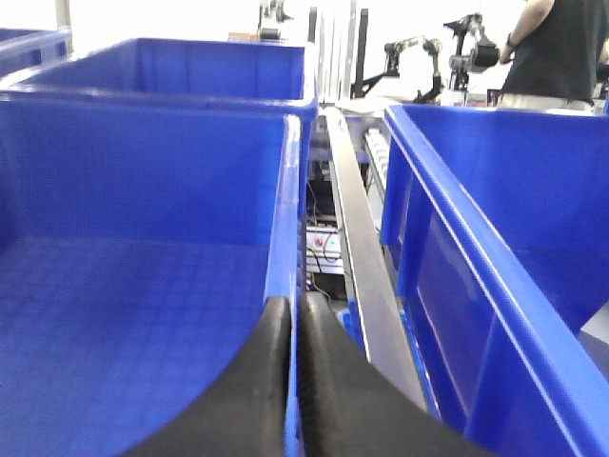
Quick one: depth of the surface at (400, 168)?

471 mm

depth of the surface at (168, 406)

334 mm

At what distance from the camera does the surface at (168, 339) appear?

393 mm

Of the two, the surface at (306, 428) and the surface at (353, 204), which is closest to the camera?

the surface at (306, 428)

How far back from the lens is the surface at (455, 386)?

320 mm

